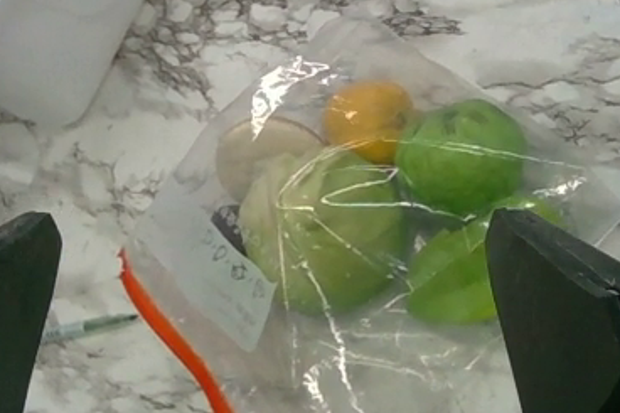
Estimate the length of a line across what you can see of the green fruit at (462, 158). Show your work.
Real size ≈ 7.0 cm
Edges: (408, 186), (521, 129)
Size in the image = sqrt((521 - 408)^2 + (186 - 129)^2) = 127 px
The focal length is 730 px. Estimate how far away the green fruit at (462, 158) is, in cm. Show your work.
Depth = focal length * real size / size in the image = 730 * 7.0 / 127 = 40.2 cm
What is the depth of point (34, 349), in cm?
13.4
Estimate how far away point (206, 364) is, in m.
0.446
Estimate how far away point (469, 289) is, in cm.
37.4
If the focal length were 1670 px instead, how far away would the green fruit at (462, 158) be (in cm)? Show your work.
Depth = focal length * real size / size in the image = 1670 * 7.0 / 127 = 92.0 cm
